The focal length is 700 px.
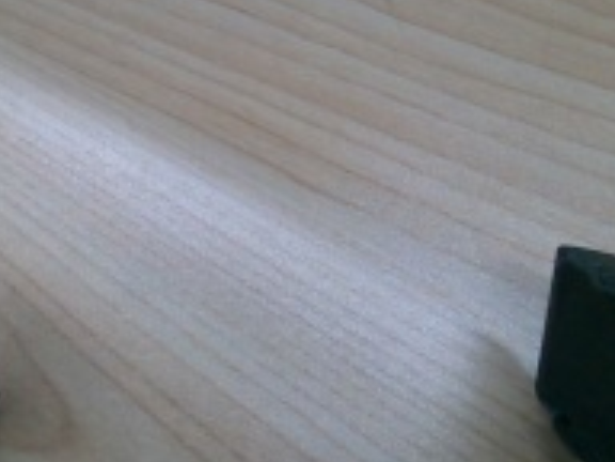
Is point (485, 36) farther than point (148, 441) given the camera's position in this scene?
Yes

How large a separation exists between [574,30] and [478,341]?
0.073 m

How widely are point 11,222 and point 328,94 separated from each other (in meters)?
0.063

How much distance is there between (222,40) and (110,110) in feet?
0.091

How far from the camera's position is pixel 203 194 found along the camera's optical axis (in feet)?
0.393

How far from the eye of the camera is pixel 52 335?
0.341 feet

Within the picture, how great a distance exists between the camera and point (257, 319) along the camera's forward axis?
110mm

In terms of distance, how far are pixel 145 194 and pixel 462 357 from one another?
5.8cm

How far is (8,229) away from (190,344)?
37 mm

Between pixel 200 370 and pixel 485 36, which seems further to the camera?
pixel 485 36

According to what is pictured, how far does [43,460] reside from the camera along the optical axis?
95 millimetres

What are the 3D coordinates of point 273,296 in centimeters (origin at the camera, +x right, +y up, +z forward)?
(-0.6, -1.1, 11.2)

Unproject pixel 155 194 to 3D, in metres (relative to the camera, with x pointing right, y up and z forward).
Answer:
(-0.027, 0.006, 0.119)

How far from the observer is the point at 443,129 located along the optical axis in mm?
133

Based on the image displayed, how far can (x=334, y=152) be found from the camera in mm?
127

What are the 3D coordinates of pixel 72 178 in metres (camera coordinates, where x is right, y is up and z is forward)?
(-0.041, 0.009, 0.118)

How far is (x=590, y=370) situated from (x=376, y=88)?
70 mm

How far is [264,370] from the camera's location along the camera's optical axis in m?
0.106

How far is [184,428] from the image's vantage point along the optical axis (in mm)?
100

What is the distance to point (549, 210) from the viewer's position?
12.6 cm
